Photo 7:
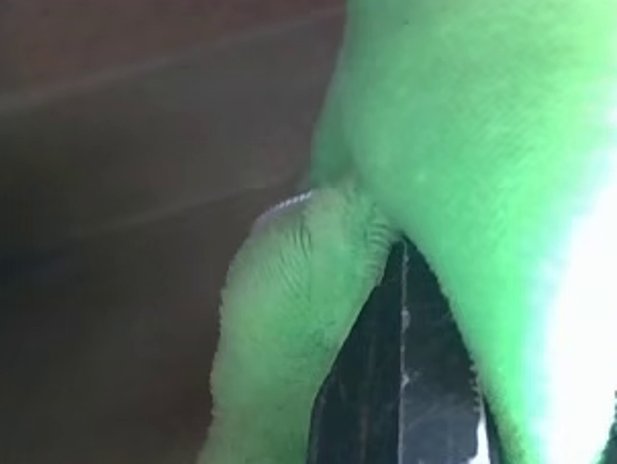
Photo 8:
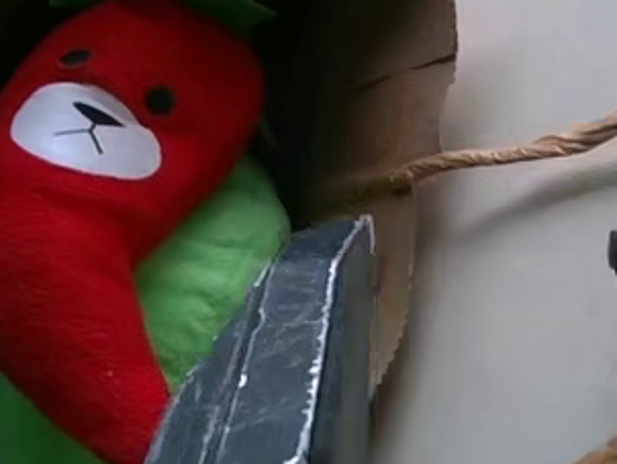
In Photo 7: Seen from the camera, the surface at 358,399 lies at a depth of 0.066 m.
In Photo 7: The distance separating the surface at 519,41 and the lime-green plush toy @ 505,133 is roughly 0.010 m.
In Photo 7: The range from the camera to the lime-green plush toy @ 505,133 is 0.066 m.
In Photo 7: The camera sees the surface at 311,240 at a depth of 0.097 m.
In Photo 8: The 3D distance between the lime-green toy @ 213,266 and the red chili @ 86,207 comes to 0.028 m.
